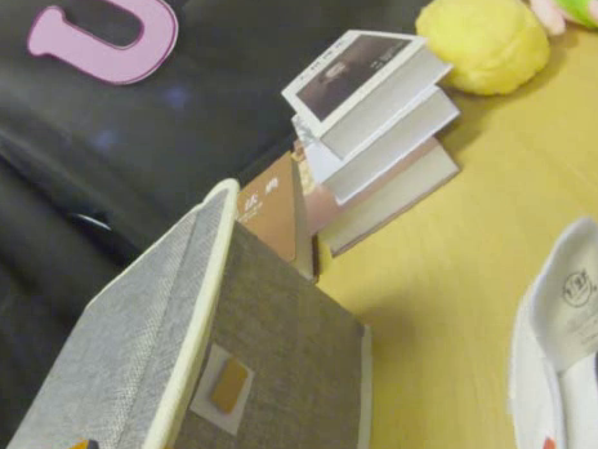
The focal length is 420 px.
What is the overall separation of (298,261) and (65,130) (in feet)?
2.752

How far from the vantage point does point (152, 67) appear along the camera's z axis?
0.853 metres

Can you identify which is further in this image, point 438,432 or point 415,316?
point 415,316

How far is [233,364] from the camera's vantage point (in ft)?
0.607

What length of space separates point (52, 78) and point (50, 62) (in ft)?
0.156

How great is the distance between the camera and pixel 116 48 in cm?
82.1

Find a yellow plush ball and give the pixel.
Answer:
(486, 40)

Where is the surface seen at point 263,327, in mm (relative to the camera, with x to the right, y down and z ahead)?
(-17, 62, 220)

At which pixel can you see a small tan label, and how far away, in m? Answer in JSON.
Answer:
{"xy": [228, 386], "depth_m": 0.175}

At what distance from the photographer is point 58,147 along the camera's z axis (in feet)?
3.164

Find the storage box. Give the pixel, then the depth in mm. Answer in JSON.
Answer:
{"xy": [288, 381], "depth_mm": 214}

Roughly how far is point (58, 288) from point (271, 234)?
0.664m

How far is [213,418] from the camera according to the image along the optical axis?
157 mm

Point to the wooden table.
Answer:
(474, 407)

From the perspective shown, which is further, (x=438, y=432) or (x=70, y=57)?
(x=70, y=57)

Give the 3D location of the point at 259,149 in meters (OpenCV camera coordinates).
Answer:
(-0.081, -0.197, 0.966)

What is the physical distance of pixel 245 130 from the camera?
94.0 centimetres

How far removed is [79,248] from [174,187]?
11.83 inches

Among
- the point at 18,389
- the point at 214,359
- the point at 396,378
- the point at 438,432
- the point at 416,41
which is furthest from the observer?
the point at 18,389

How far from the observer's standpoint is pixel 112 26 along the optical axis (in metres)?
0.784

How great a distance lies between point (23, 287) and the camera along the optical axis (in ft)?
2.628
